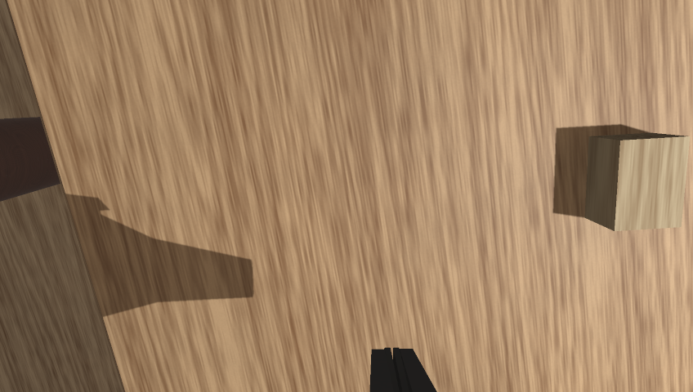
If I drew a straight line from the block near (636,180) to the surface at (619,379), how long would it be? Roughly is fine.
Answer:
99 mm
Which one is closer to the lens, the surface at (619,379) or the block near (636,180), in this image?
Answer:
The block near (636,180)
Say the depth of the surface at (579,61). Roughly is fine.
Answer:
178 mm
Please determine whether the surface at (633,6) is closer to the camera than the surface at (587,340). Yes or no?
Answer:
Yes
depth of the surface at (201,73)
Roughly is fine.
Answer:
175 mm
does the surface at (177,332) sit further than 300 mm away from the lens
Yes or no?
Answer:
No
